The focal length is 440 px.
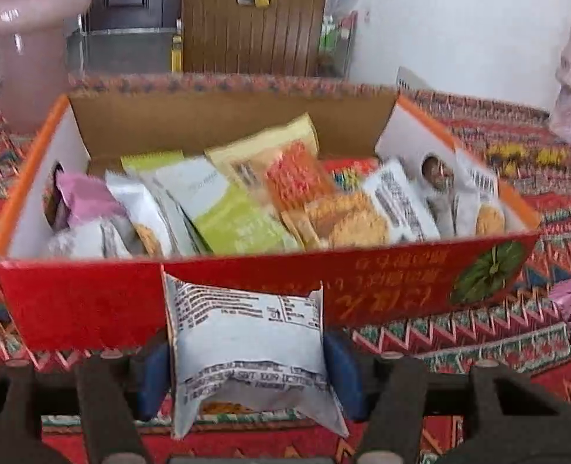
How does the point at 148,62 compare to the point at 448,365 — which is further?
the point at 148,62

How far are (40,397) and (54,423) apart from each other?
0.412ft

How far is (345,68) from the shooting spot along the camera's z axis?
6.799ft

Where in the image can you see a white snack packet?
(250, 349)

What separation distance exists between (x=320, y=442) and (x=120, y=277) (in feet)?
0.406

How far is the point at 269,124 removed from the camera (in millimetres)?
397

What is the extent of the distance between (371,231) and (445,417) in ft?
0.367

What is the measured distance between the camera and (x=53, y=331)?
0.203m

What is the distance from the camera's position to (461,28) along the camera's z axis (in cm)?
115.3

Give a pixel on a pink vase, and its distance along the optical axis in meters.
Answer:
(31, 33), 0.368 meters

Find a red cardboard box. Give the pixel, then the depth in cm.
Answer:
(119, 302), 19.7 cm

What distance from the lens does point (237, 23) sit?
3.514ft

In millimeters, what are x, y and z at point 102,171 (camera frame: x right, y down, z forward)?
(-164, -54, 366)

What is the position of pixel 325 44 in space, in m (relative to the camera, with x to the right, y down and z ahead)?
(0.189, -0.845, 1.850)

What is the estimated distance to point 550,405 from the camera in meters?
0.073

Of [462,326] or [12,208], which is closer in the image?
[12,208]

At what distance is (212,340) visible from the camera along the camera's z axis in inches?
4.95

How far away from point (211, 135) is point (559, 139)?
1.984ft

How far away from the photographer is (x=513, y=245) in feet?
0.812

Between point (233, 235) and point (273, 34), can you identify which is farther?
point (273, 34)
